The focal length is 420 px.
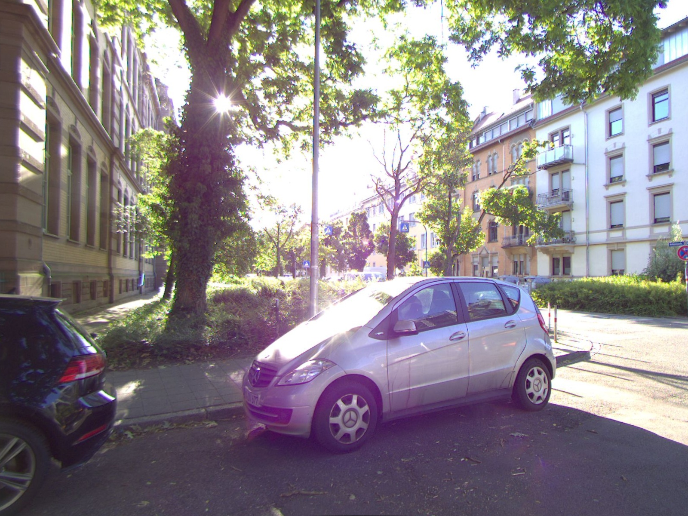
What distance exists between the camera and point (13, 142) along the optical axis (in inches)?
355

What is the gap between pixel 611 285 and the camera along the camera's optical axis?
61.9 feet

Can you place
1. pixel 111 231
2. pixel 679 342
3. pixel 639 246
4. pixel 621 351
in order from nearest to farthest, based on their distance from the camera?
pixel 621 351
pixel 679 342
pixel 111 231
pixel 639 246

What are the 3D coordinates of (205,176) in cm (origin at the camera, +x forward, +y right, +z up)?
(963, -309, 174)

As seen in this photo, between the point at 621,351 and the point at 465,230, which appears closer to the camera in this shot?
the point at 621,351

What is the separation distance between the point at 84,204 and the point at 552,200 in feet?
106

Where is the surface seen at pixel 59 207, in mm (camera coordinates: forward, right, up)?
(12460, -8099, 1370)

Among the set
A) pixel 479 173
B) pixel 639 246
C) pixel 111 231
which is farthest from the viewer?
pixel 479 173

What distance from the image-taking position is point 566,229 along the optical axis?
33.6m

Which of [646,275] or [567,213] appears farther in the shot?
[567,213]

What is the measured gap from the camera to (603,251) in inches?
1217

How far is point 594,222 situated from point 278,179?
2506cm

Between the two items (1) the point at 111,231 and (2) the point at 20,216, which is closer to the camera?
(2) the point at 20,216

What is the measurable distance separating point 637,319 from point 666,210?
17810 mm

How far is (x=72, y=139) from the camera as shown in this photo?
14124 millimetres

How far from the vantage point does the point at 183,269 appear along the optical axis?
9829mm

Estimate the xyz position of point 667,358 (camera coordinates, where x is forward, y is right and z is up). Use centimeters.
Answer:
(756, 597, -179)

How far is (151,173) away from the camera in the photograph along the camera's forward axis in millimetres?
18487

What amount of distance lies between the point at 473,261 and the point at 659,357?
42292 mm

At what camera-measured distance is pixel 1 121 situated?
29.5 feet

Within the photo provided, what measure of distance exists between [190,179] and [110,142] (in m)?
11.7

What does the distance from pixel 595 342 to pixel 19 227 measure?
13073 mm

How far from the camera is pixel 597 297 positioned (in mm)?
19262
